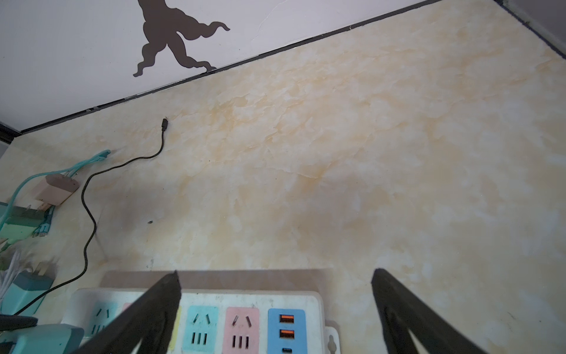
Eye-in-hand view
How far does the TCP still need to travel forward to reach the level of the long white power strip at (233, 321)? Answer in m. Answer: 0.044 m
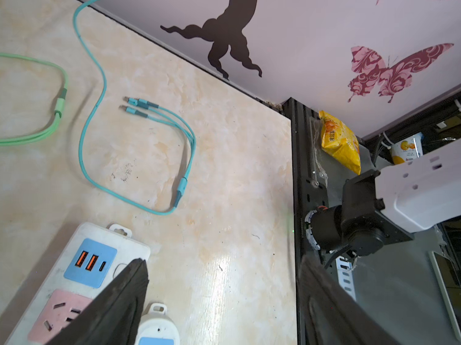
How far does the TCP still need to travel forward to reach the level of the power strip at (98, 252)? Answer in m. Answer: 0.082 m
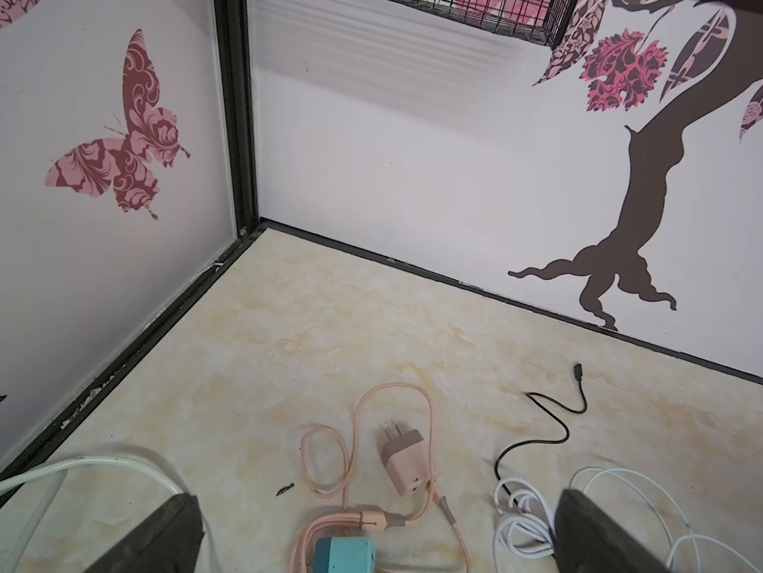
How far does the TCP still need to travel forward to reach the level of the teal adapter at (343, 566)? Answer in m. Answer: 0.108 m
